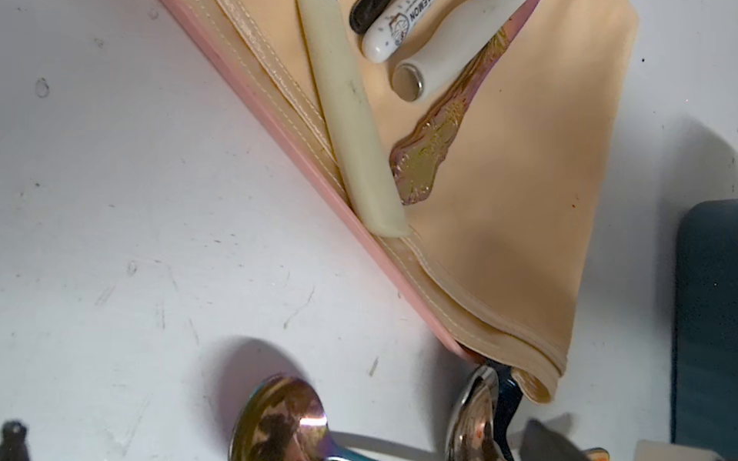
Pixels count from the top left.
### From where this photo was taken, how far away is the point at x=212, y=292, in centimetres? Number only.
18.4

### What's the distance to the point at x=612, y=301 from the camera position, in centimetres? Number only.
38.8

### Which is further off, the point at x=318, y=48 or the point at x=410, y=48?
point at x=410, y=48

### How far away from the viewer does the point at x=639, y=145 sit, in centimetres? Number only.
41.9

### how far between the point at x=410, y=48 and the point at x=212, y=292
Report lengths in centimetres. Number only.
13.6

